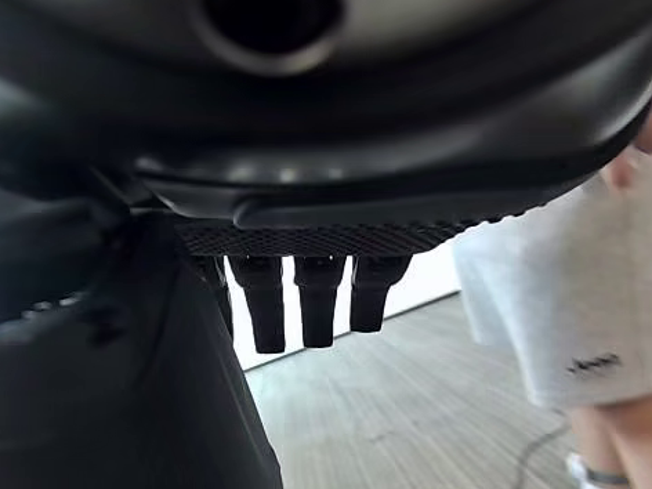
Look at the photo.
Judging by eye, the spot at pixel column 363, row 227 is 8.2 centimetres from the camera.
The spot at pixel column 130, row 308 is at a depth of 5.2 centimetres.
The image puts the spot at pixel column 616, row 96 at a depth of 5.9 centimetres.
The estimated depth of the spot at pixel column 261, row 457 from the camera is 7.1 centimetres.
The distance from the camera to the spot at pixel column 198, row 401 is 6.0 centimetres.
The 3D distance between the spot at pixel column 130, row 308 and the spot at pixel column 261, row 457 comes to 3.9 centimetres.
The spot at pixel column 90, row 384 is at a depth of 4.9 centimetres.
